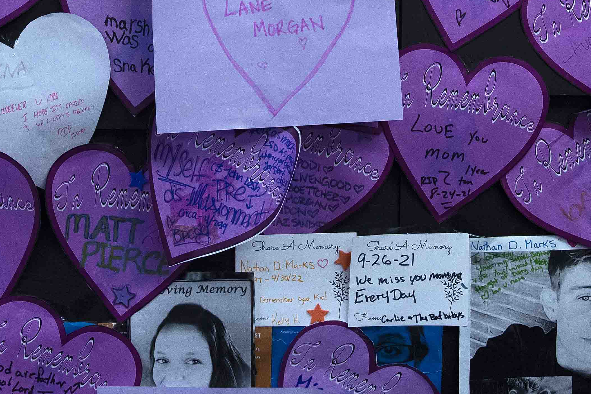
How far are the handwritten note at x=410, y=280 and the white heart shaped paper at x=26, y=91 from each other (m)?
0.520 meters.
For the log: distance between the surface at x=557, y=18 and the surface at x=162, y=80 (m)?
0.482 meters.
What's the length of the vector from the surface at x=38, y=181 to the surface at x=76, y=80 (m)?
0.131 meters.
is the camera less than 3 meters away from the surface at x=76, y=80
Return a boolean.
True
At what distance from the camera does the surface at x=38, y=181 appear (m)?
1.196 meters.
